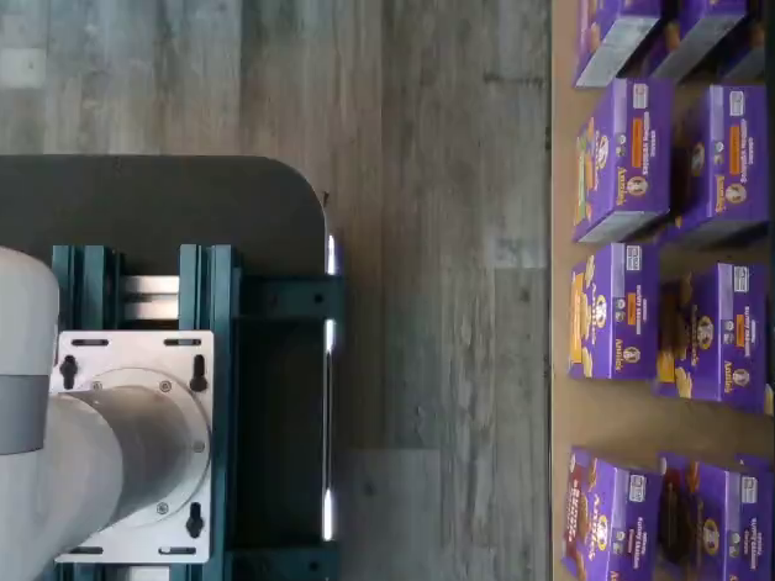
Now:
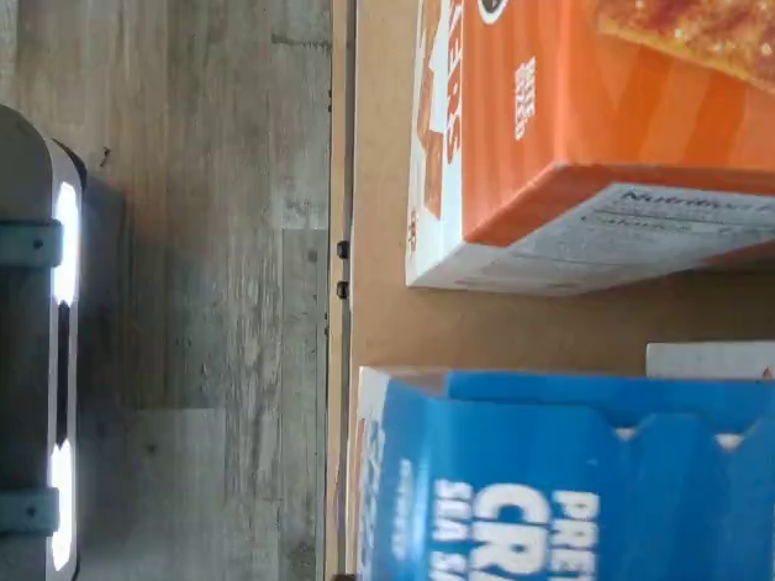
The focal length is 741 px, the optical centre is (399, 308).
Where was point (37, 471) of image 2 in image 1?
[315, 524]
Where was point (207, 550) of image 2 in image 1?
out of view
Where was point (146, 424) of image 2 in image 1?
[364, 465]
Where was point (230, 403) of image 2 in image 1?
[445, 446]
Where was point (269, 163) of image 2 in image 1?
[481, 203]
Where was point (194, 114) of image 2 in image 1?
[407, 156]
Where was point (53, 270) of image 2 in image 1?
[328, 323]
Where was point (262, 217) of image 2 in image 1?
[474, 257]
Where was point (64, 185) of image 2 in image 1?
[330, 239]
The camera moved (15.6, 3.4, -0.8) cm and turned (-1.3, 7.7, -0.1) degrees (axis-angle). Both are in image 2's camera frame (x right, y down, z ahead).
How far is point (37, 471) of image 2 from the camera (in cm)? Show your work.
Same point in image 1: (315, 524)
Lens distortion: small
Corrected for the turn = (315, 524) rotated by (1.3, -7.7, 0.1) degrees = (212, 511)
Parallax in x = 212 - 37 = 175 px
Pixels from centre = 212 - 399 = -187 px
Depth = (focal length × move right - pixels from centre × move ahead) / parallax = (741 × 15.6 - (-187) × (-0.8)) / 175 = (11559.6 - 149.6) / 175 = 11410 / 175 = 65.2 cm
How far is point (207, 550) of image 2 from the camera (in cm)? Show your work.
Same point in image 1: out of view, so can't triangulate
Depth by eye ≈ 99.3 cm
